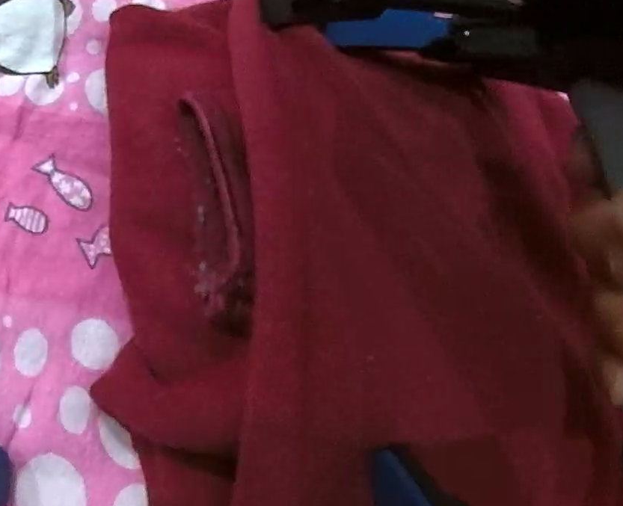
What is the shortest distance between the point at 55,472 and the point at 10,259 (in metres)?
0.061

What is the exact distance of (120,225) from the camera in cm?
11.2

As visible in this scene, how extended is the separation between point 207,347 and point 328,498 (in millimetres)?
46

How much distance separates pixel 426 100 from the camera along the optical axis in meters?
0.181

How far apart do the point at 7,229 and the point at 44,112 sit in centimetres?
4.7

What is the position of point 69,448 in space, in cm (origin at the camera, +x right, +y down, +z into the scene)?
(-5.8, 4.8, 9.4)

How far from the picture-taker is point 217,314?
0.102 metres

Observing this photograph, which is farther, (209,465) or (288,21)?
(288,21)

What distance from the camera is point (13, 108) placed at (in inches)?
5.02

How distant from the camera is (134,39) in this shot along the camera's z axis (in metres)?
0.139

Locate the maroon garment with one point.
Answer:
[358,270]

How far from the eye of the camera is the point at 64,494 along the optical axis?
0.087 m

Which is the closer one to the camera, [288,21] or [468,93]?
[288,21]

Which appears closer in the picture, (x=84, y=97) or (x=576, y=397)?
(x=84, y=97)

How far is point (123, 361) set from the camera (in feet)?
0.343

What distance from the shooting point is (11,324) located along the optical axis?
0.101 m

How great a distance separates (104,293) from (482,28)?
16.6 centimetres

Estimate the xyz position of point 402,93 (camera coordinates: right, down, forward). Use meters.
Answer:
(0.039, -0.064, 0.175)
